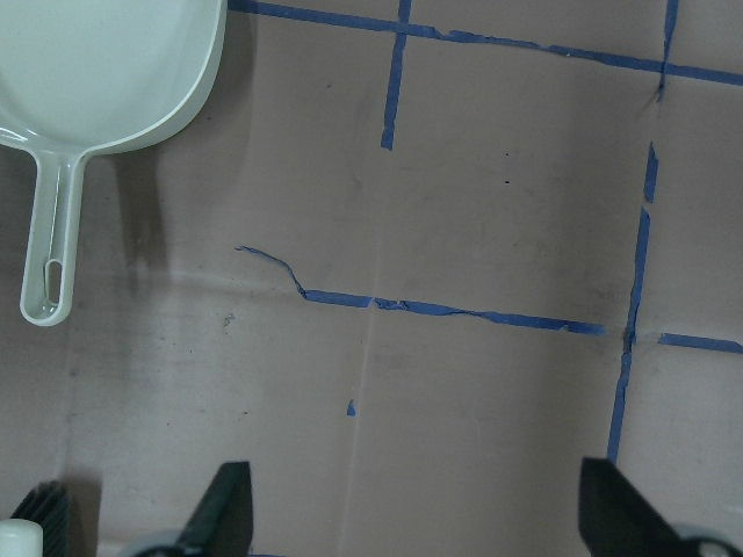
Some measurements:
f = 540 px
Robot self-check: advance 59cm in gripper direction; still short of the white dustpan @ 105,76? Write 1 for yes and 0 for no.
0

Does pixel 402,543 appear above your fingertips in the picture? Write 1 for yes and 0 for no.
0.

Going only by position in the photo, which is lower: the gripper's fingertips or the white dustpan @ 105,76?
The gripper's fingertips.

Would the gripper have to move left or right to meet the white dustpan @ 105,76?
Left.

